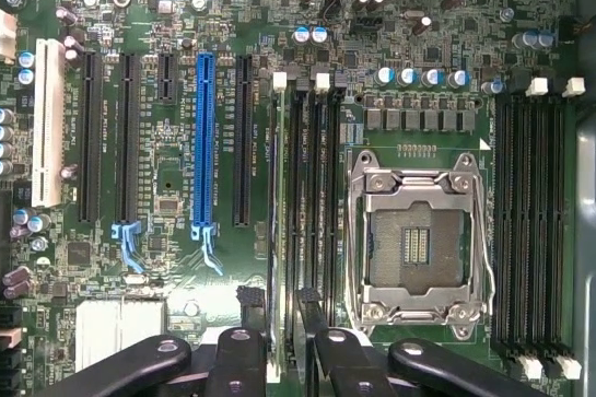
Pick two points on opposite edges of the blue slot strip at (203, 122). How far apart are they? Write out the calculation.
True size ≈ 9.2 cm
Endpoints: (201, 228), (206, 52)
Size in pixels = √((206 − 201)² + (228 − 52)²) = 176 px
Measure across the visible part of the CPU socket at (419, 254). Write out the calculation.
True size ≈ 8.4 cm
Endpoints: (417, 323), (422, 169)
Size in pixels = √((422 − 417)² + (323 − 169)²) = 154 px
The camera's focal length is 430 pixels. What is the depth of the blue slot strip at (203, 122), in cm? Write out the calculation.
Distance = focal length × true size / size in pixels = 430 × 9.2 / 176 = 22.5 cm
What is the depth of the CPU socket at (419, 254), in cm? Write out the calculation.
Distance = focal length × true size / size in pixels = 430 × 8.4 / 154 = 23.5 cm
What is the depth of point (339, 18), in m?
0.239
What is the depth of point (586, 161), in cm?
23.8
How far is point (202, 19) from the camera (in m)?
0.237
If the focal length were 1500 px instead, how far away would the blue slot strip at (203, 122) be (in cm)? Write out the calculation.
Distance = focal length × true size / size in pixels = 1500 × 9.2 / 176 = 78.4 cm
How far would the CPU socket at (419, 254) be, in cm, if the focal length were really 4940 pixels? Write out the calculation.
Distance = focal length × true size / size in pixels = 4940 × 8.4 / 154 = 269.5 cm
